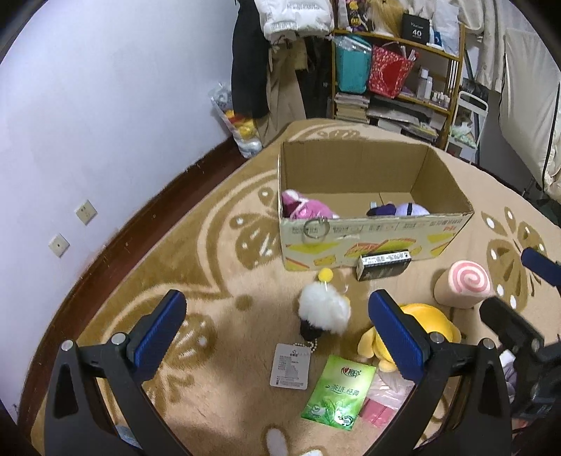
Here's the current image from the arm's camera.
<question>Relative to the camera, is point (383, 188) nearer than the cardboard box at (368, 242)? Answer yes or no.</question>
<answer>No</answer>
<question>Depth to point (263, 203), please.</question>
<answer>About 38.3 centimeters</answer>
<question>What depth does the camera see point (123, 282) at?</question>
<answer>About 29.8 centimeters</answer>
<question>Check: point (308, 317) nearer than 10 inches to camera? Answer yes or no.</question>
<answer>Yes</answer>
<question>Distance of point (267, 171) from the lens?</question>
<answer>About 45.1 centimeters</answer>
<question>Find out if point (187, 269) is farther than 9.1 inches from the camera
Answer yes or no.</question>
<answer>Yes</answer>
